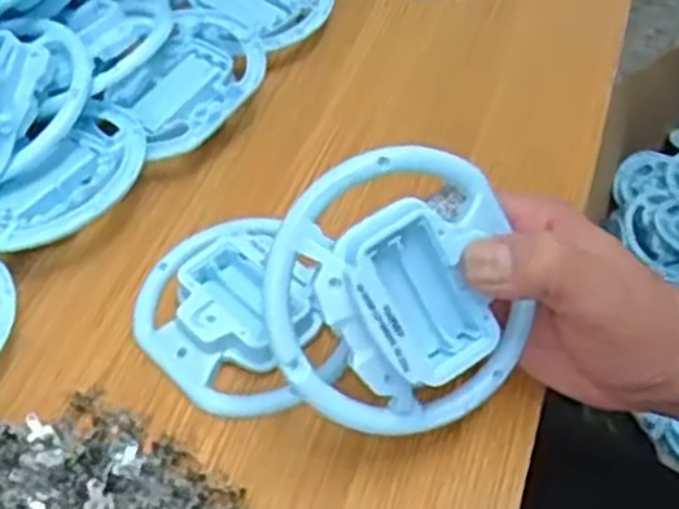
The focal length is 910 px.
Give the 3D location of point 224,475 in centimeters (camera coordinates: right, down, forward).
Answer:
(-4.5, 8.8, 37.1)

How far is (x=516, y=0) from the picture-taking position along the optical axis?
1.45 metres

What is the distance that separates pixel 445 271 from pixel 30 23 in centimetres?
28.2

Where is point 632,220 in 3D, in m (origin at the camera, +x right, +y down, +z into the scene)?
(0.337, -0.039, 1.029)

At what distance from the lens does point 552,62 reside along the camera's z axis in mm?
1663

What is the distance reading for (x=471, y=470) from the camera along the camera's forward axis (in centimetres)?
37.6

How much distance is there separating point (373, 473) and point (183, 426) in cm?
8.3

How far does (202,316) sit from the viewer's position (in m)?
0.40

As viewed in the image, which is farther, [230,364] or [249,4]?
[249,4]

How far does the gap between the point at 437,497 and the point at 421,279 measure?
9.9 cm

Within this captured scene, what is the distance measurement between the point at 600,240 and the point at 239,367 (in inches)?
6.48

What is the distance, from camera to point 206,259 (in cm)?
42.1

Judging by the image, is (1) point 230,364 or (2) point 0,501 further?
(1) point 230,364

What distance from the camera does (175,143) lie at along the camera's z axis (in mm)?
463

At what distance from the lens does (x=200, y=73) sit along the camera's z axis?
1.620 feet

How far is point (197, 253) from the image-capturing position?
42.7 centimetres

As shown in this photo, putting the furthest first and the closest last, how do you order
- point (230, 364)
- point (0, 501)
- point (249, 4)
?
1. point (249, 4)
2. point (230, 364)
3. point (0, 501)

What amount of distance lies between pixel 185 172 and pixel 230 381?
0.446ft

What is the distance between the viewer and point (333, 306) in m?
0.32

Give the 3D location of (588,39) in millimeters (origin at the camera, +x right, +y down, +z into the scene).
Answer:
(453, -390, 1615)

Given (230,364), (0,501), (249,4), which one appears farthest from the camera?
(249,4)

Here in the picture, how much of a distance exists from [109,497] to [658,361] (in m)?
0.21

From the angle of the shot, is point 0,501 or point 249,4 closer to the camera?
point 0,501
